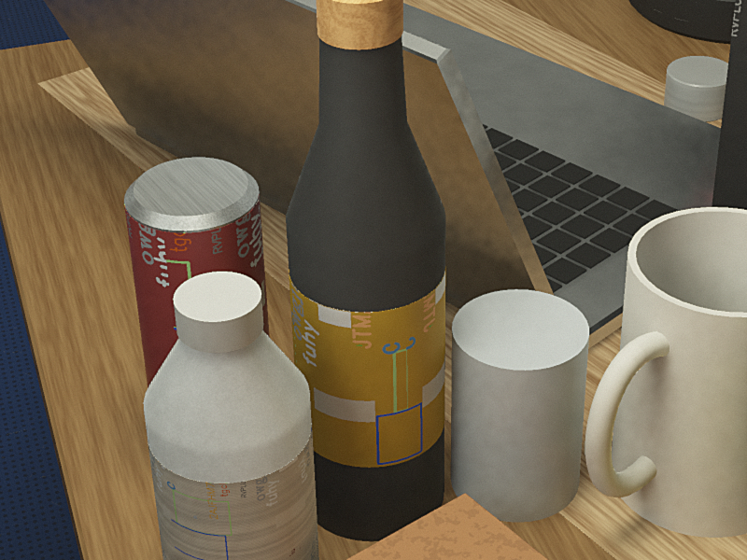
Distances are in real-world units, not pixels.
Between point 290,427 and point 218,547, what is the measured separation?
0.054m

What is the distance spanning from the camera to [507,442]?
0.635m

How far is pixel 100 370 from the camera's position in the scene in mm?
750

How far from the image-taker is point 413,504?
2.121ft

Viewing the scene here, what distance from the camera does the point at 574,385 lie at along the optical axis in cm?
63.0

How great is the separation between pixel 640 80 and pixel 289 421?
19.59 inches

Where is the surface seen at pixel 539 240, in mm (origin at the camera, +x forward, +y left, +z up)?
(811, -84, 20)

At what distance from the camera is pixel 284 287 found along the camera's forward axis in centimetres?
80.4

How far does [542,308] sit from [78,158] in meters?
0.368

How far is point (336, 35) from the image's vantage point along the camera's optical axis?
0.542m

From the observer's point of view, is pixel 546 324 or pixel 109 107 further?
pixel 109 107

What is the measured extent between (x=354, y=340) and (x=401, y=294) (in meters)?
0.026

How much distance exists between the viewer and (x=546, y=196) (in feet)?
2.781

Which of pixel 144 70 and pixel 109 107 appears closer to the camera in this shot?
pixel 144 70

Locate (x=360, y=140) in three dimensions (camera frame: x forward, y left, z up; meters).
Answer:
(0.562, 0.004, 0.049)

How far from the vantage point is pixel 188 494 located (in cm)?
56.0

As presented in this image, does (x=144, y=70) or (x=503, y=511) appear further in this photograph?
(x=144, y=70)

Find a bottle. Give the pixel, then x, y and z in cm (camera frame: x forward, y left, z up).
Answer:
(369, 284), at (58.0, 0.2, -0.2)
